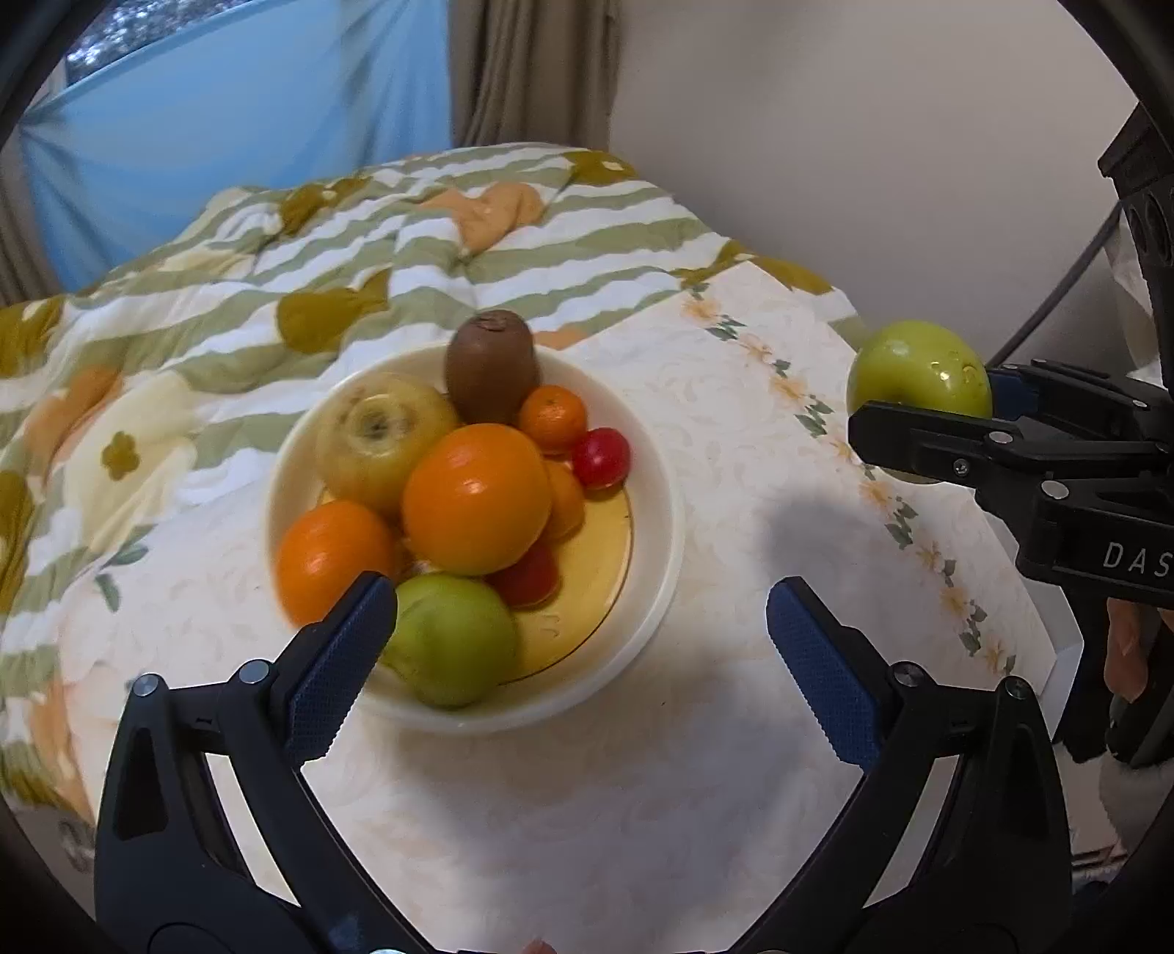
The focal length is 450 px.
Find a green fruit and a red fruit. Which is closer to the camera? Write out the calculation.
Green fruit: pixel (454, 641), depth ≈ 14.3 cm
Red fruit: pixel (601, 459), depth ≈ 21.4 cm
Compare the depths: 14.3 < 21.4
Answer: green fruit
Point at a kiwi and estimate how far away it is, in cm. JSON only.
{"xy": [491, 365], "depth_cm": 20.4}
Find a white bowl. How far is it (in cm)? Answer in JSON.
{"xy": [560, 687], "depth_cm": 15.6}
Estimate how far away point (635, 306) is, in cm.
55.3
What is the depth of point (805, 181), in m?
0.700
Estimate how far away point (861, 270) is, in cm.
69.1
